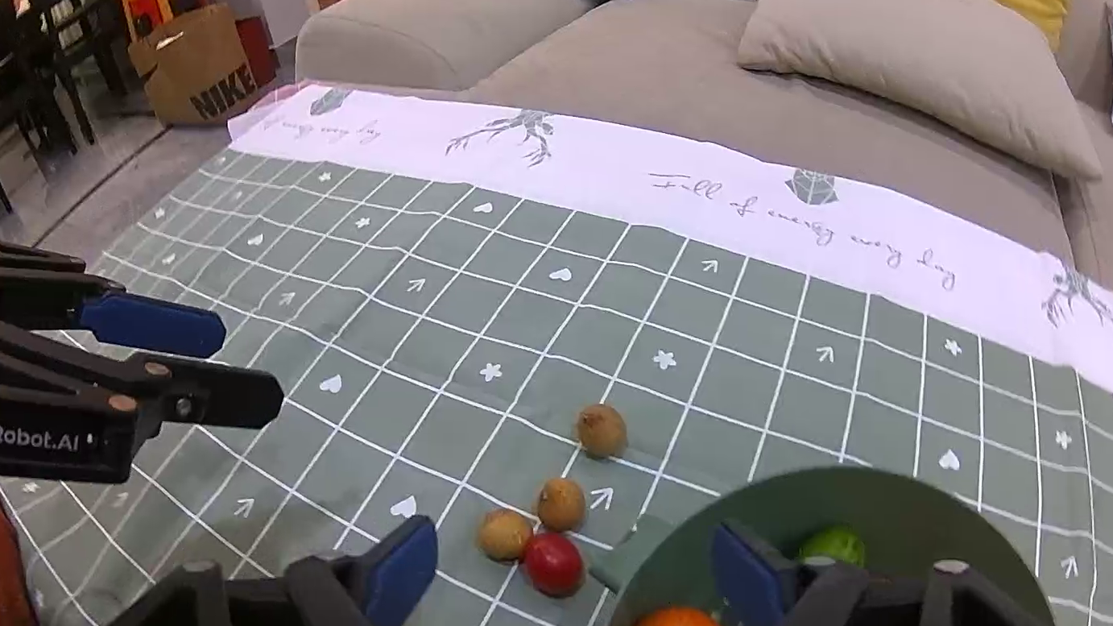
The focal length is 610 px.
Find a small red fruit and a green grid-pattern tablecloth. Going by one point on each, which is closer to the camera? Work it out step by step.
Small red fruit: pixel (554, 564), depth ≈ 27.8 cm
Green grid-pattern tablecloth: pixel (747, 326), depth ≈ 39.0 cm
Comparison: 27.8 < 39.0
Closer: small red fruit
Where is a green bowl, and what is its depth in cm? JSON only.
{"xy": [949, 511], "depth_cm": 22.1}
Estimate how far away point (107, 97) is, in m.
2.190
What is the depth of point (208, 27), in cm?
138.0
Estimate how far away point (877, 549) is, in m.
0.244
